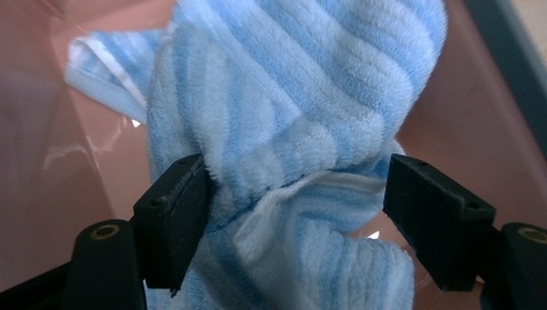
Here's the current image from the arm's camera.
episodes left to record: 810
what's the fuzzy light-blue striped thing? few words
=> a crumpled towel
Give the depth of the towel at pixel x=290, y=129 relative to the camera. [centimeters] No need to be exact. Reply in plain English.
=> In camera coordinates, the towel at pixel x=290, y=129 has a depth of 10 centimeters.
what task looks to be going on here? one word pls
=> Grasping
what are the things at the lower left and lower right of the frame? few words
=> black gripper fingers
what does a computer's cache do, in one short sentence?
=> It keeps frequently used data close at hand so it can be accessed faster.
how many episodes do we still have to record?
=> There are 810 episodes left to record.
